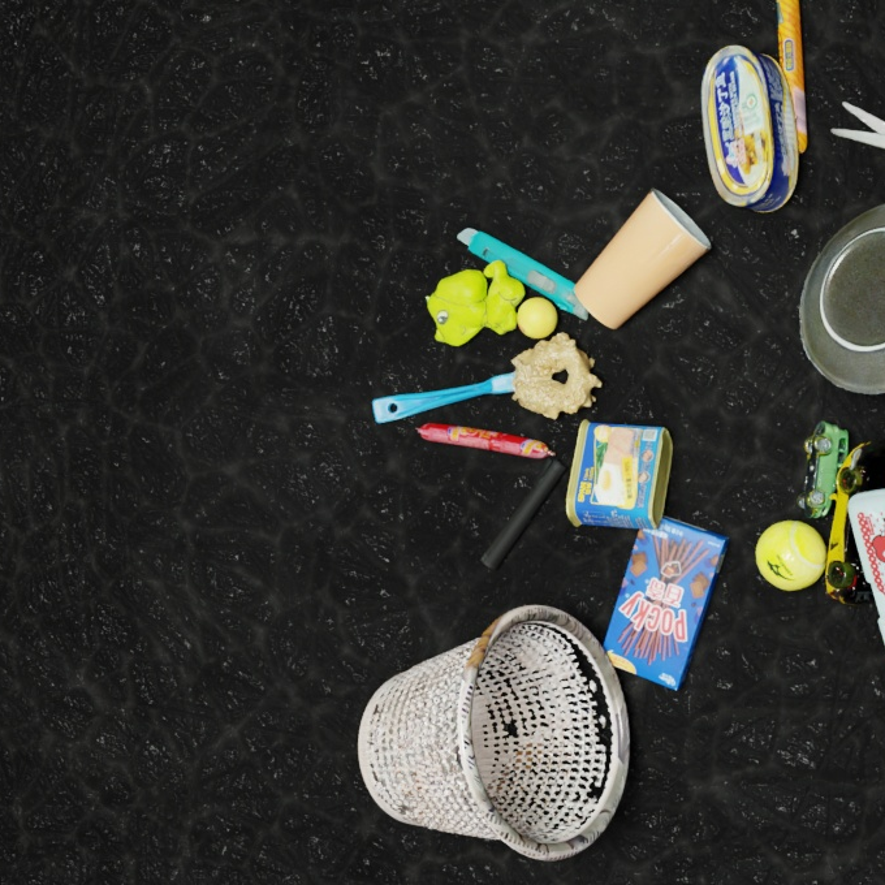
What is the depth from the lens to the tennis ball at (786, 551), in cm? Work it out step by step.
Edges: (754, 554), (826, 554)
Actual span across the view ~ 6.7 cm
Apparent span = 826 - 754 = 72 px
Focal length ~ 1190 px
Depth = focal length * actual span / apparent span = 1190 * 6.7 / 72 = 110.7 cm
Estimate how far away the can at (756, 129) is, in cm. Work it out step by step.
Edges: (740, 45), (759, 211)
Actual span across the view ~ 15.5 cm
Apparent span = sqrt((759 - 740)**2 + (211 - 45)**2) = 167 px
Depth = focal length * actual span / apparent span = 1190 * 15.5 / 167 = 110.4 cm
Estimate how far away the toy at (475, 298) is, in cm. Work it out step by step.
Edges: (428, 313), (524, 287)
Actual span across the view ~ 10.1 cm
Apparent span = sqrt((524 - 428)**2 + (313 - 287)**2) = 99 px
Depth = focal length * actual span / apparent span = 1190 * 10.1 / 99 = 121.4 cm
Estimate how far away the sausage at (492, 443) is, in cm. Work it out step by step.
Edges: (417, 429), (553, 452)
Actual span across the view ~ 14.0 cm
Apparent span = sqrt((553 - 417)**2 + (452 - 429)**2) = 138 px
Depth = focal length * actual span / apparent span = 1190 * 14.0 / 138 = 120.7 cm
